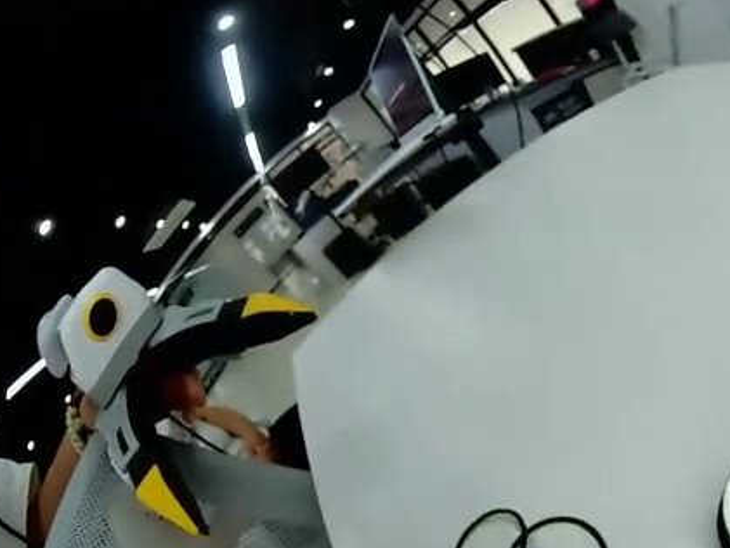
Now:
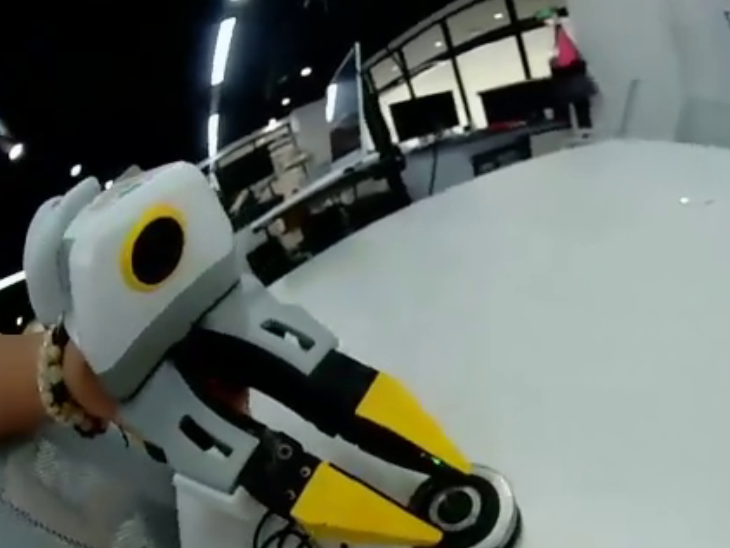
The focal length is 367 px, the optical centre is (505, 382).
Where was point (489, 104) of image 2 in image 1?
[528, 58]
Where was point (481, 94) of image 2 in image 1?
[516, 50]
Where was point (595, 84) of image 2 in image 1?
[630, 17]
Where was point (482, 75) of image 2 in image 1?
[511, 31]
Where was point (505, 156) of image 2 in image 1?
[565, 104]
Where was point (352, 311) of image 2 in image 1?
[500, 273]
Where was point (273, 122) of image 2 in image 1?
[312, 125]
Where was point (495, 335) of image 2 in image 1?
[699, 277]
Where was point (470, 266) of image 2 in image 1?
[621, 206]
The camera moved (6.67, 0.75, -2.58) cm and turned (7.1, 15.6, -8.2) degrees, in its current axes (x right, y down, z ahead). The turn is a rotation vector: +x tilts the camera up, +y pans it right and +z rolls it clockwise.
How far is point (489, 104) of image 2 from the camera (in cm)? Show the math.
Same point in image 1: (528, 58)
Lens distortion: too large to triangulate
Depth by eye ≈ 252.8 cm
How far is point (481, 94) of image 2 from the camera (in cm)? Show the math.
Same point in image 1: (516, 50)
Lens distortion: too large to triangulate
Depth by eye ≈ 254.8 cm
